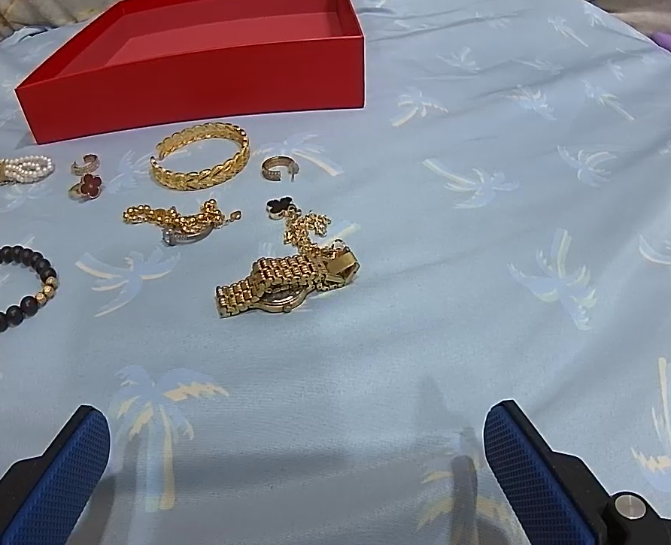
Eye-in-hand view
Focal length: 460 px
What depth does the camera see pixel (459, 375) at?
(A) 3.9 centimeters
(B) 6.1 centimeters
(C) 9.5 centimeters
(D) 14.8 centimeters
(D) 14.8 centimeters
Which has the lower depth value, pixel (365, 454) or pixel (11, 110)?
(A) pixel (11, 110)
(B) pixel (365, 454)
(B) pixel (365, 454)
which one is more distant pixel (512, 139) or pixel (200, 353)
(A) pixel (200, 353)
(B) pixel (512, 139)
(B) pixel (512, 139)
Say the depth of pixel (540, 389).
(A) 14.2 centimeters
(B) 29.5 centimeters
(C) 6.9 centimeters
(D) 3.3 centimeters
(A) 14.2 centimeters
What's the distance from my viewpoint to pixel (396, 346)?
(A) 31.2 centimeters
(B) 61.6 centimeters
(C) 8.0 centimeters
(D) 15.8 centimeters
(D) 15.8 centimeters
